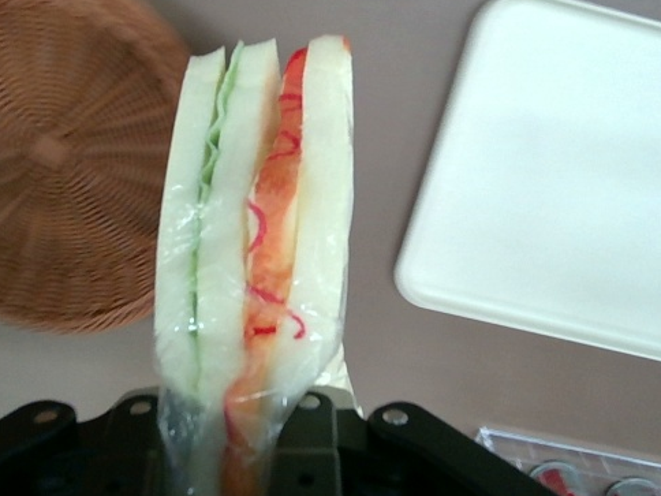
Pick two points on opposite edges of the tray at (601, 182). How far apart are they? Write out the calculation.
Physical span ≈ 27.8 cm
Opposite edges: (569, 341), (642, 19)
Apparent span = √((642 − 569)² + (341 − 19)²) = 330 px
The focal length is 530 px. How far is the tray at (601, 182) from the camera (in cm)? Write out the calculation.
Distance from the camera = focal length × physical span ÷ apparent span = 530 × 27.8 ÷ 330 = 44.6 cm
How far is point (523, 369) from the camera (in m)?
0.494
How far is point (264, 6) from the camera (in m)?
0.396
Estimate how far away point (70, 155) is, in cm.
42.6
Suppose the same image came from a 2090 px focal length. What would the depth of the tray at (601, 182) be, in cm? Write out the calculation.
Distance from the camera = focal length × physical span ÷ apparent span = 2090 × 27.8 ÷ 330 = 176.1 cm
